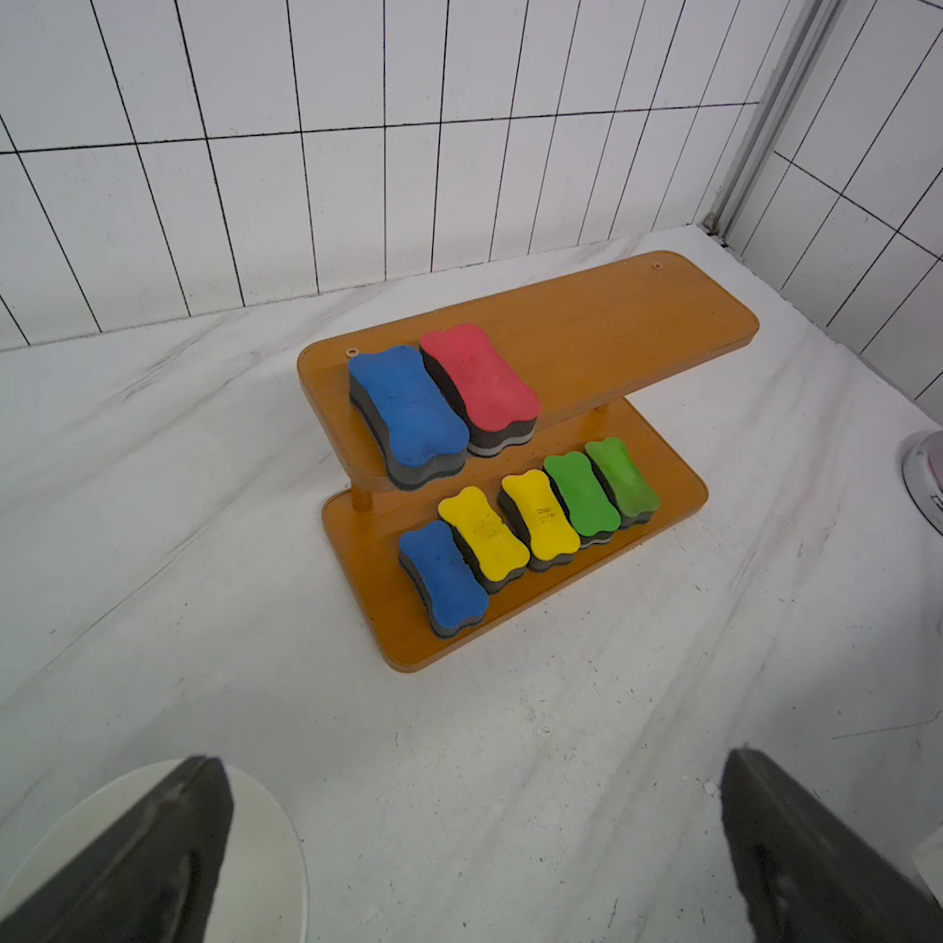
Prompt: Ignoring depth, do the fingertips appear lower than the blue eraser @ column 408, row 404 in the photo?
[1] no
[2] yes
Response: [2] yes

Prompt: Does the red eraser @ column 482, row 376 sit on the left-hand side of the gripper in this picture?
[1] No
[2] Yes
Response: [1] No

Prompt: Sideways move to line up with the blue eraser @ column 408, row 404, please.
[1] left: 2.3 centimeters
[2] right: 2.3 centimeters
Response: [1] left: 2.3 centimeters

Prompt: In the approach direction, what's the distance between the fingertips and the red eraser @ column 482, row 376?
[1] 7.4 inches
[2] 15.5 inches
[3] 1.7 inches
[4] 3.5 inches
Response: [1] 7.4 inches

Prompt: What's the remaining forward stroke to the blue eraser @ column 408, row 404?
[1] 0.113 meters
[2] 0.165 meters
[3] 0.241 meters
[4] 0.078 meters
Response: [2] 0.165 meters

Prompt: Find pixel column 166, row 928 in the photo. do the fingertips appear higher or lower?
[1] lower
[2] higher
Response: [2] higher

